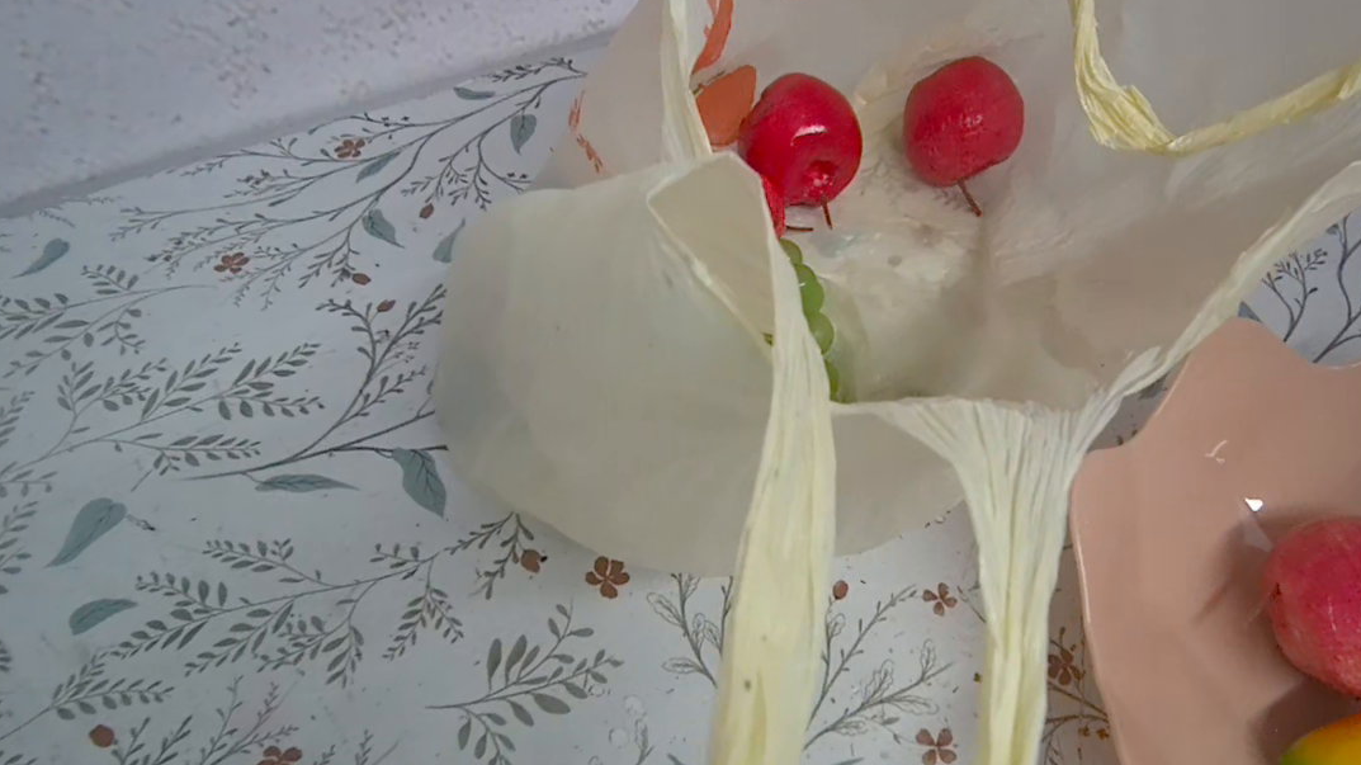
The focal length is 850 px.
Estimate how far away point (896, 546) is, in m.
0.333
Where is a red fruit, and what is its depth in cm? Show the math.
Location: (799, 138)
Edges: (763, 94), (846, 184)
Apparent size = √((846 − 763)² + (184 − 94)²) = 122 px
Actual size ≈ 5.5 cm
Distance from the camera = focal length × actual size ÷ apparent size = 850 × 5.5 ÷ 122 = 38.3 cm
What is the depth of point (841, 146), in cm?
39.8
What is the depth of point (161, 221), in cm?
42.3
